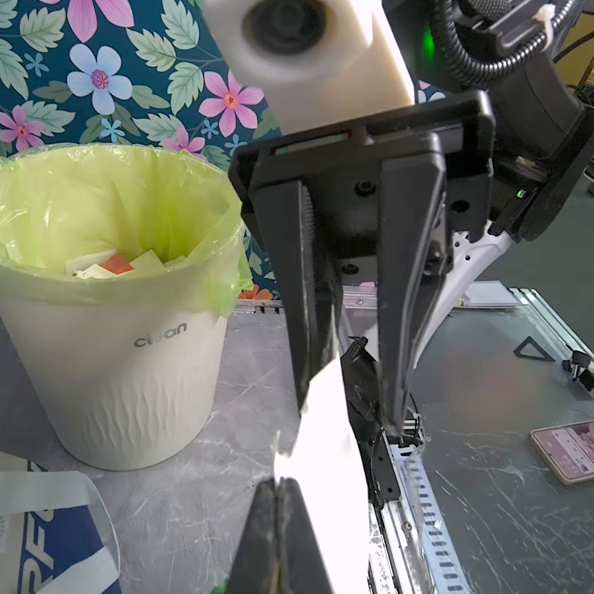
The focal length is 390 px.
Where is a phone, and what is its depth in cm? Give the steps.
Pixel: (588, 449)
Endpoints: (582, 422), (592, 479)
Size in the image = √((592 - 582)² + (479 - 422)²) = 58 px
Real size ≈ 9.1 cm
Distance from the camera = focal length × real size / size in the image = 390 × 9.1 / 58 = 61.2 cm
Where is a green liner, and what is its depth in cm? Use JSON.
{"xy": [109, 202], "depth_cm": 50.8}
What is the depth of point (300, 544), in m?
0.072
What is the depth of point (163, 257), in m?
0.559
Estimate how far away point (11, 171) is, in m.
0.402
